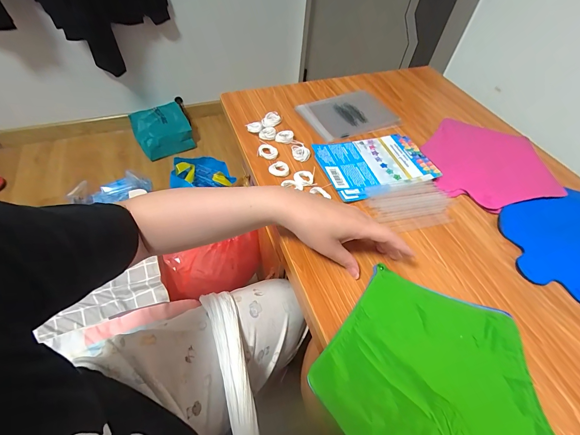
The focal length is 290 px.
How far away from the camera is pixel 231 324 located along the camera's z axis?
505 millimetres

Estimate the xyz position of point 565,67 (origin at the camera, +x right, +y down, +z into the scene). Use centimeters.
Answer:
(87.6, -47.8, 91.9)

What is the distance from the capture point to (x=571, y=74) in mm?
912

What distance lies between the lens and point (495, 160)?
52.4 cm

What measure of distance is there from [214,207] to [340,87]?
0.513 m

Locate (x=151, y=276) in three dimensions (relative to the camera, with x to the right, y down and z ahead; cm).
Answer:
(-33.7, 14.3, 70.2)

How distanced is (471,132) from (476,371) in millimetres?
459

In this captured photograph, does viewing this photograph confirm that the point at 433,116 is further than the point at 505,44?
No

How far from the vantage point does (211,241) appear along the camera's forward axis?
0.388 metres

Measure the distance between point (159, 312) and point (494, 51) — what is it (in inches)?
48.01

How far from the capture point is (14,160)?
1.519 m

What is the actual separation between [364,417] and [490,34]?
3.529ft

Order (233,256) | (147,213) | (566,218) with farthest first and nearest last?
(233,256), (566,218), (147,213)

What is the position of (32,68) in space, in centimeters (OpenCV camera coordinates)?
(-112.5, -65.0, 125.7)

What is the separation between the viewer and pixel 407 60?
3.490ft

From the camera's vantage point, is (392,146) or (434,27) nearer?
(392,146)

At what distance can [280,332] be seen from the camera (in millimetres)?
540

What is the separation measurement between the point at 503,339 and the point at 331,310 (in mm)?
195

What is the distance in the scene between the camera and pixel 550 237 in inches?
16.88

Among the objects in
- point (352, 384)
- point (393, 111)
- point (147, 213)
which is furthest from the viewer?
point (393, 111)

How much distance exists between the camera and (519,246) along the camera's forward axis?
416 millimetres

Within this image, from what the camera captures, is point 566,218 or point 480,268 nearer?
point 480,268

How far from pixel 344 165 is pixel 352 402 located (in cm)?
33.9
